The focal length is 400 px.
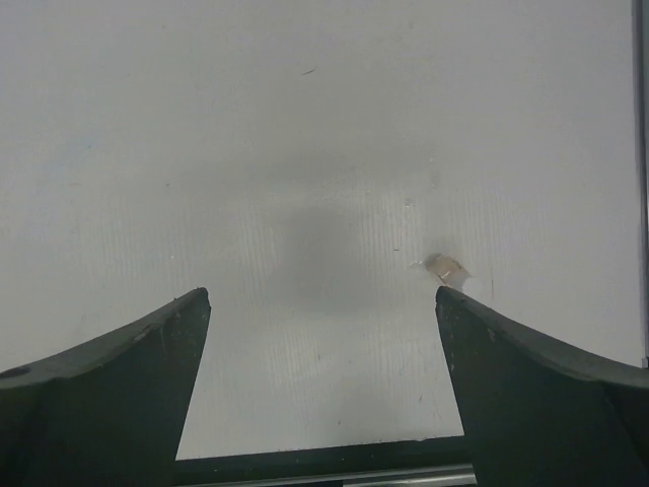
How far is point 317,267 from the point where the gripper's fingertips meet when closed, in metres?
0.210

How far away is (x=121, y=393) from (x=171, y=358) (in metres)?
0.028

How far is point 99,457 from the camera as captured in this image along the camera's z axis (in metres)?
0.078

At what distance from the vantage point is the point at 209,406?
37.1 centimetres

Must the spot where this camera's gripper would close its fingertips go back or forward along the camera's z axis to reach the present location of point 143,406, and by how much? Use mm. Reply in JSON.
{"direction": "back", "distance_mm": 53}

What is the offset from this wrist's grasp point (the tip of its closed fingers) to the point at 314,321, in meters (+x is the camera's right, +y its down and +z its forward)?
(-0.009, 0.049, 0.214)

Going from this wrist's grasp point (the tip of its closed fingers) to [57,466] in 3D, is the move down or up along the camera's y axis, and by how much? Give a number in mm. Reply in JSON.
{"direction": "down", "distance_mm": 20}

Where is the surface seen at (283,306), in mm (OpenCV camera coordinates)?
(-39, 53, 363)

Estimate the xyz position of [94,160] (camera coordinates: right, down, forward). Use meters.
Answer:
(-0.207, -0.079, 0.352)

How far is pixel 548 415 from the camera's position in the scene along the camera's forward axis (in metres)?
0.075

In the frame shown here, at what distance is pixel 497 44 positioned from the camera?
344 mm

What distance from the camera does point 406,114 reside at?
13.74 inches

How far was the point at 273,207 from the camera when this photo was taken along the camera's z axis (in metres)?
0.355

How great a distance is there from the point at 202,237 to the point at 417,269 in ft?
0.646

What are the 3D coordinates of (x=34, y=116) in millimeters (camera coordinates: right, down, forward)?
(-259, -118, 349)

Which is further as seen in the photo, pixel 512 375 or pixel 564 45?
pixel 564 45

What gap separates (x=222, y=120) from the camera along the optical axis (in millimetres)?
350

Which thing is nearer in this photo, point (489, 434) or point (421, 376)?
point (489, 434)

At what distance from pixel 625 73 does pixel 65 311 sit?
1.803ft

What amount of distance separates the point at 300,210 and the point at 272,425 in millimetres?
204

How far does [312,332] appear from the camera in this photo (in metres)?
0.365

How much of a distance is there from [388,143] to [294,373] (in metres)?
0.227

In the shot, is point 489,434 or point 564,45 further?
point 564,45

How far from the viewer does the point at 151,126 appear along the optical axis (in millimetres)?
350

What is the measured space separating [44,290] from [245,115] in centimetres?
24.6
